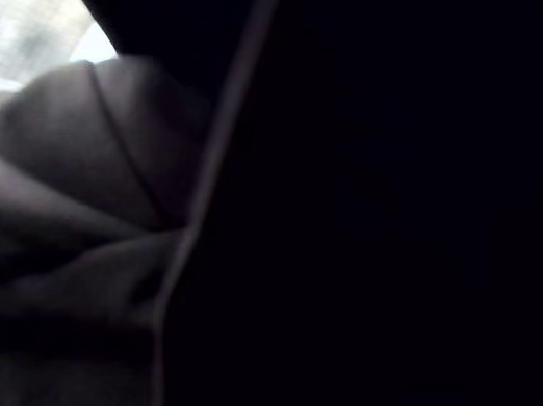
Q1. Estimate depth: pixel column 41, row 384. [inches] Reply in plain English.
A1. The distance between the lens and pixel column 41, row 384 is 2.8 in.

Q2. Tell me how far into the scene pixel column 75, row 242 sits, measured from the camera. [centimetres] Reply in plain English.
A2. Pixel column 75, row 242 sits 8.0 cm from the camera.

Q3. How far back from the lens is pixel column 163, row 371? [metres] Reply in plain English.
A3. In camera coordinates, pixel column 163, row 371 has a depth of 0.073 m.

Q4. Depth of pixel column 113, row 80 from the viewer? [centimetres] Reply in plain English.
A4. The range from the camera to pixel column 113, row 80 is 8.2 cm.

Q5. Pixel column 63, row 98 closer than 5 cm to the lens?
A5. no

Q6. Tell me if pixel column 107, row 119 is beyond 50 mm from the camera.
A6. yes

